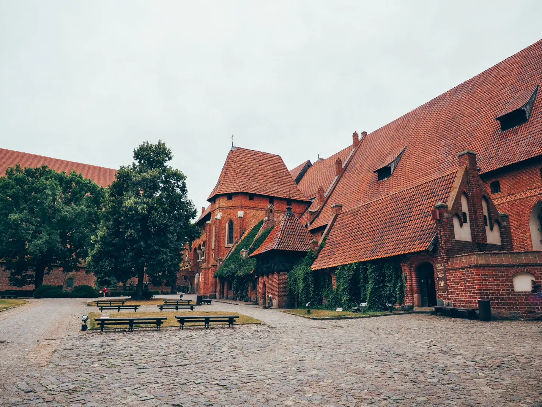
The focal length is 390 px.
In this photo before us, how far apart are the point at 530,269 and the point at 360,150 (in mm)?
21913

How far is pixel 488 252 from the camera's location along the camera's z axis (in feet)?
47.3

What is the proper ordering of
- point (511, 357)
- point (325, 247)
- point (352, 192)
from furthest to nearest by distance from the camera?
point (352, 192), point (325, 247), point (511, 357)

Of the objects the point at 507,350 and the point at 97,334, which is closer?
the point at 507,350

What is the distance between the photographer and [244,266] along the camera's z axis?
3122 centimetres

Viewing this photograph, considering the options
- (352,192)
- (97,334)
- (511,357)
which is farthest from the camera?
(352,192)

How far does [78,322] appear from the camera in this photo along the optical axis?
1487 cm

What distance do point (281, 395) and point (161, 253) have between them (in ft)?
86.1

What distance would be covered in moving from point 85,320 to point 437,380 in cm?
1017

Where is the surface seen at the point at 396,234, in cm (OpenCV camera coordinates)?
(570, 142, 1798)

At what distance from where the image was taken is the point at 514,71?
2316 cm

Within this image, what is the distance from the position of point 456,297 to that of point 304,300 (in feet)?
32.8

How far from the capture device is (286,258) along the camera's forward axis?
2472 centimetres

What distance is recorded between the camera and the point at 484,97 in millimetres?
24002

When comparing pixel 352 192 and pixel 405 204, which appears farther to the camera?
pixel 352 192

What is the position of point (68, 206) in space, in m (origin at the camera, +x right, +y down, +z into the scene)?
(-18.89, 0.28, 36.86)

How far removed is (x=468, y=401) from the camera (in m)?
5.25

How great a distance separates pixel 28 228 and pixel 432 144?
109ft

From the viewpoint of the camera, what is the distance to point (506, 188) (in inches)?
788

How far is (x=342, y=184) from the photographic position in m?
31.7

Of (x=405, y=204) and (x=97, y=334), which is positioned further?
(x=405, y=204)

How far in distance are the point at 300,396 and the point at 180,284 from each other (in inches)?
1990

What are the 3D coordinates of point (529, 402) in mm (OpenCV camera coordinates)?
(3354, 2574, 5117)
